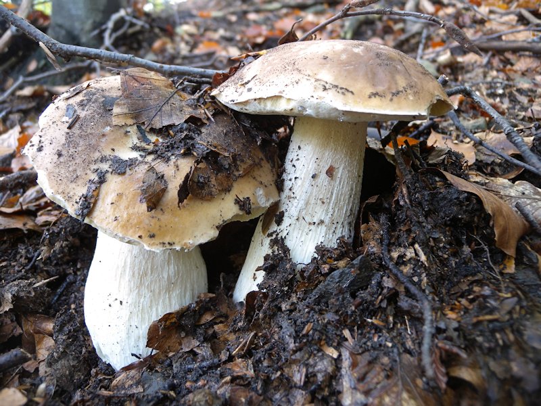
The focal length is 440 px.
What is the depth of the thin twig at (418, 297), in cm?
28.9
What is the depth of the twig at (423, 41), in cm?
85.0
